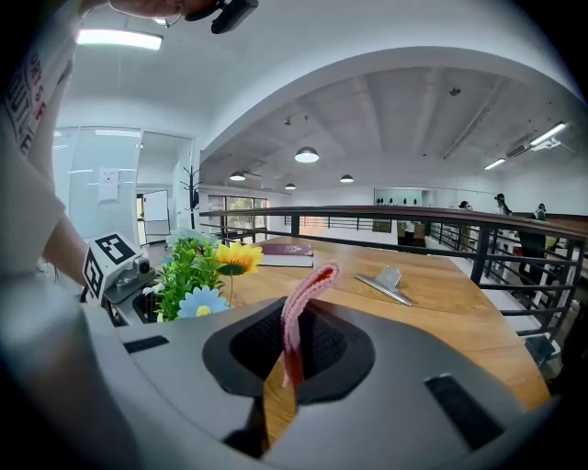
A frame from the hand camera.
Input: How far into the scene is the maroon book @ x=287, y=253, counting from the camera (centimeters)?
Output: 48.0
Input: Please report the distance between the lens and the surface at x=318, y=209. Report lengths in centimeters.
Output: 93.8
Input: Checking: how far is the maroon book @ x=287, y=253 from the surface at x=318, y=209 (centimeters)?
Output: 54.4
Input: For my depth test, please say which of the surface at x=260, y=110 and the surface at x=353, y=112 is the farther object.
Output: surface at x=353, y=112
Input: From where this photo was taken, how far away is the surface at x=318, y=257 (centimeters)?
Output: 56.2
